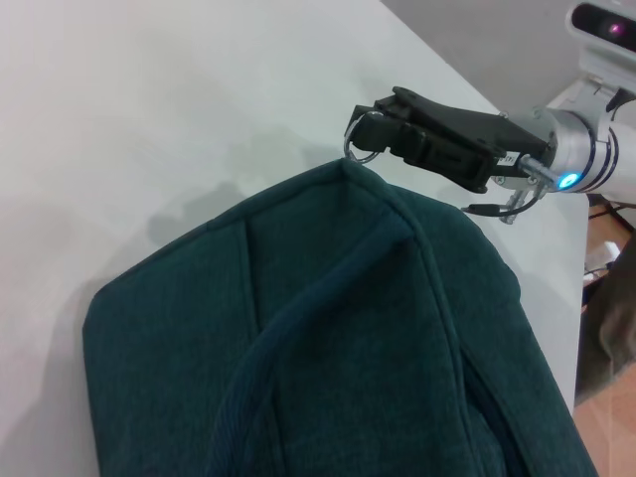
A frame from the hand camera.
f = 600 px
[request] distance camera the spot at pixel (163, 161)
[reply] The camera is 0.427 meters from the spot at pixel (163, 161).
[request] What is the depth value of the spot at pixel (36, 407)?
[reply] The camera is 0.298 meters from the spot at pixel (36, 407).
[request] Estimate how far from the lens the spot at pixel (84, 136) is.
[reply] I'd say 0.401 meters.
